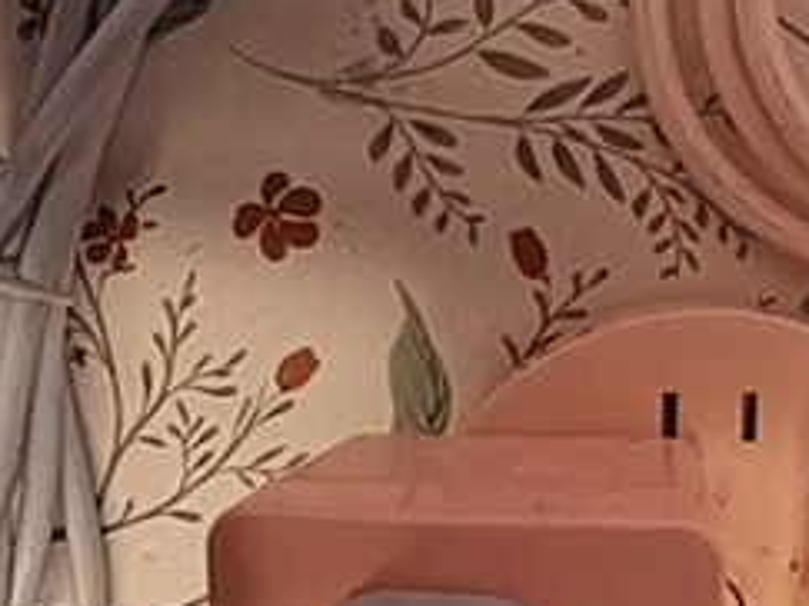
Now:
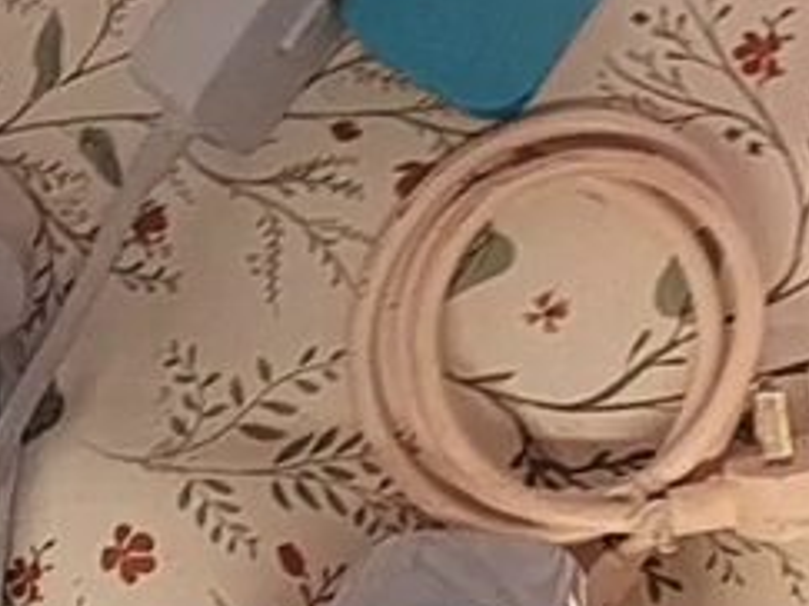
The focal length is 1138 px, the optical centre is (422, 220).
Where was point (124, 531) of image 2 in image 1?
[278, 182]
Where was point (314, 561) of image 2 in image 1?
[562, 259]
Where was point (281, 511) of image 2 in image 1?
[524, 181]
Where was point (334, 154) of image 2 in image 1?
out of view
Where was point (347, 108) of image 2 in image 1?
out of view
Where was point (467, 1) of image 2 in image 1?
out of view
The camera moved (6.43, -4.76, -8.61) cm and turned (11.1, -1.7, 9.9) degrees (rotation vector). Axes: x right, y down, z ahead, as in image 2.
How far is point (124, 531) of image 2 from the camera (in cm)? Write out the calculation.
In image 1: (278, 182)
Lens distortion: too large to triangulate
Depth by eye ≈ 30.1 cm
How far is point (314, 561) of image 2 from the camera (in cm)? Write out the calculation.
In image 1: (562, 259)
Lens distortion: too large to triangulate
Depth by eye ≈ 28.7 cm
